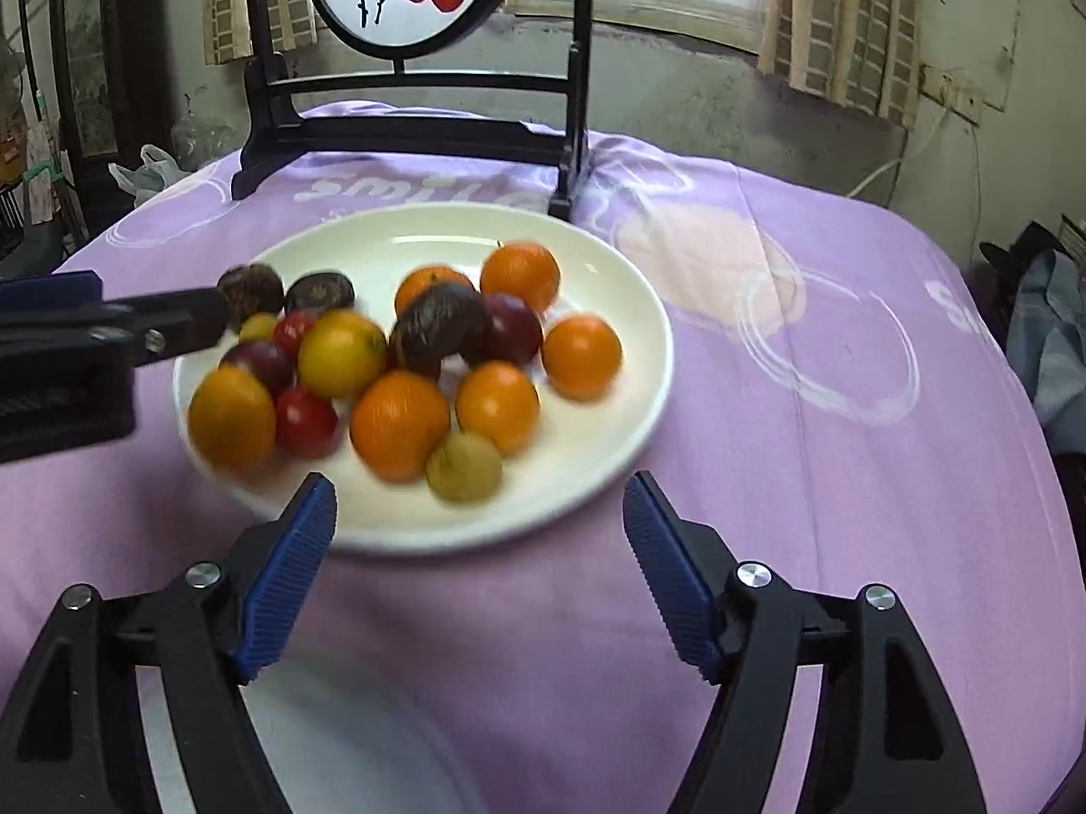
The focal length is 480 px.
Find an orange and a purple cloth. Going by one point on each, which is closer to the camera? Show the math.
Orange: pixel (402, 416), depth ≈ 17.7 cm
Purple cloth: pixel (852, 430), depth ≈ 20.5 cm
Compare the depths: 17.7 < 20.5
Answer: orange
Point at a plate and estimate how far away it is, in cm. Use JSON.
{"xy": [584, 444], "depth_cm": 20.1}
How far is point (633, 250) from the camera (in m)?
0.338
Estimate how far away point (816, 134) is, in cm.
74.8
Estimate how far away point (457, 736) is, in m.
0.124
